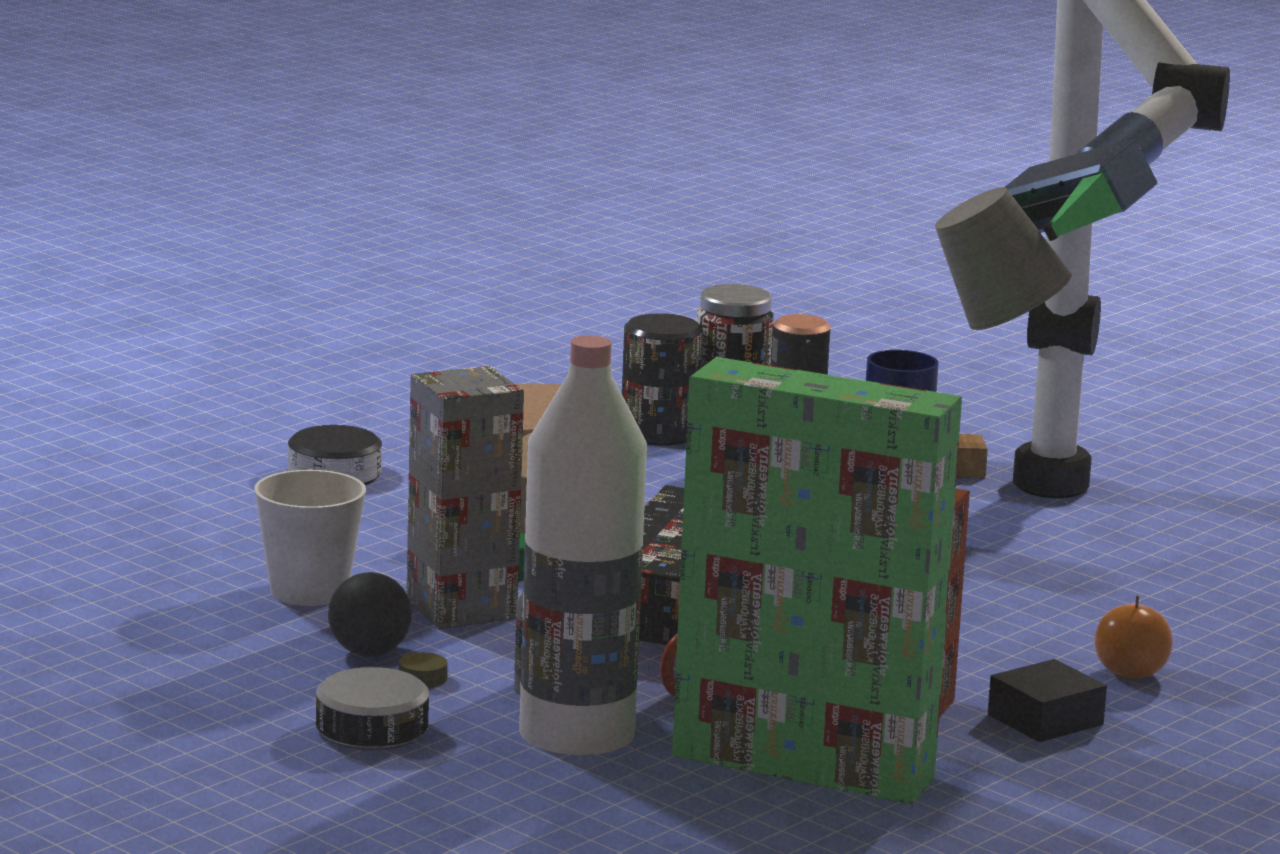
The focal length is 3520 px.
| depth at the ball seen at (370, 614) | 9.1 feet |
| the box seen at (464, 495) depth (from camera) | 9.3 feet |
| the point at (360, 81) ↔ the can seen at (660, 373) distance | 4.9 feet |
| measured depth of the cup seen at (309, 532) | 9.4 feet |
